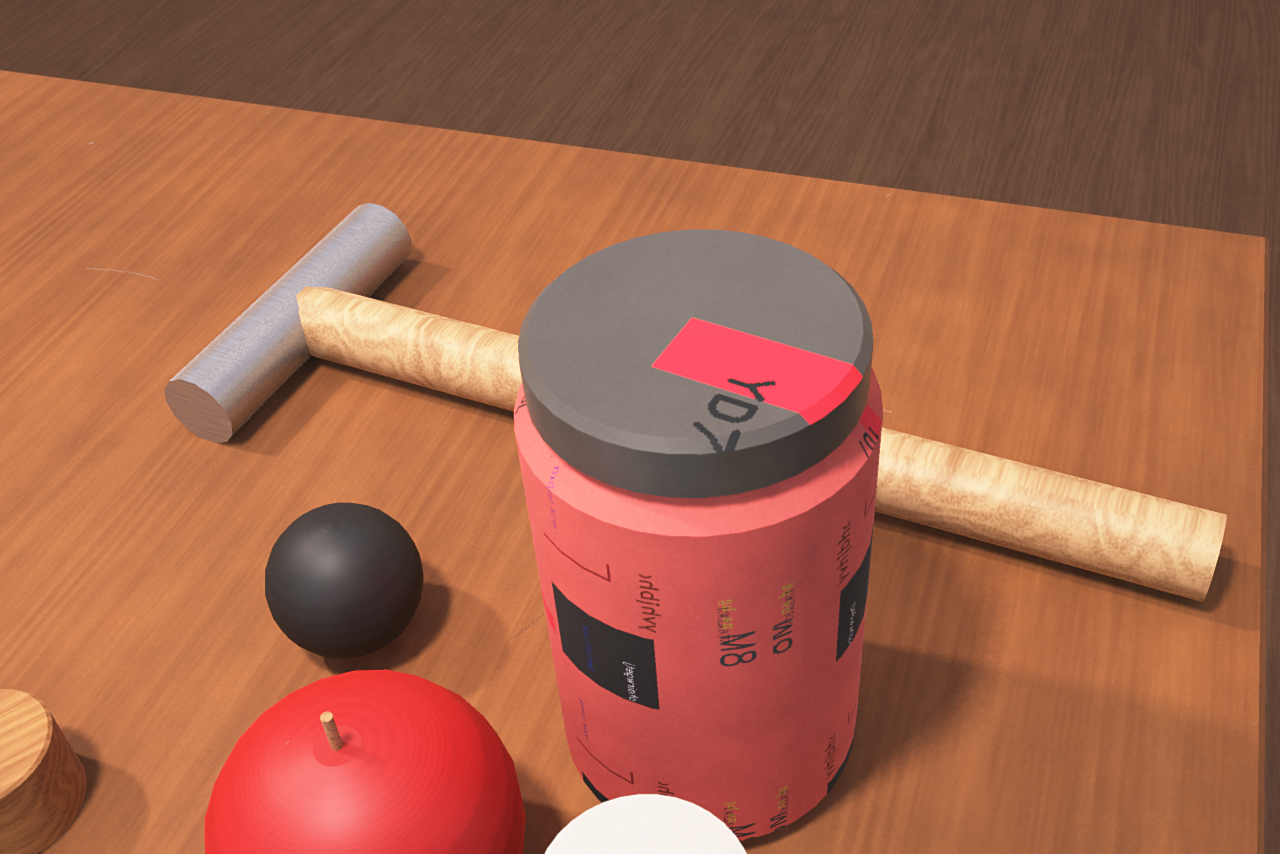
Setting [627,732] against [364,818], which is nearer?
[364,818]

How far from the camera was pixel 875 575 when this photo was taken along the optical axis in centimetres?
38.0

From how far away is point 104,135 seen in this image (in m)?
0.600

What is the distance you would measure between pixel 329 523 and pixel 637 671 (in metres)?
0.114

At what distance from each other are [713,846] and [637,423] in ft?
0.265

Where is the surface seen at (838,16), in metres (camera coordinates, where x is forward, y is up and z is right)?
(2.478, 0.777, 0.376)

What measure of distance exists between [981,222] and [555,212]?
0.168 meters

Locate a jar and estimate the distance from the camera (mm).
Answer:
(703,516), 240 mm

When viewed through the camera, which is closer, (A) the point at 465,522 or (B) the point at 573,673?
(B) the point at 573,673

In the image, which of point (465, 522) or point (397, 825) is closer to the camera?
point (397, 825)

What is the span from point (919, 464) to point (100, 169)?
1.301ft

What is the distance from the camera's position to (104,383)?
1.530ft

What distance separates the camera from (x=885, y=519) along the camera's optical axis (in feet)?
1.298

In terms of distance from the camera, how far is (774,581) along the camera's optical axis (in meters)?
0.252

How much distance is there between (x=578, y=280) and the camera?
26.7cm

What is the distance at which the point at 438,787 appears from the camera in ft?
0.882

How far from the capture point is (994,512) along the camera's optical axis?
1.210 ft

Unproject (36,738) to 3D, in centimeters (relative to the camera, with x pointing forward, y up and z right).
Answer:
(32.3, -7.7, -14.9)
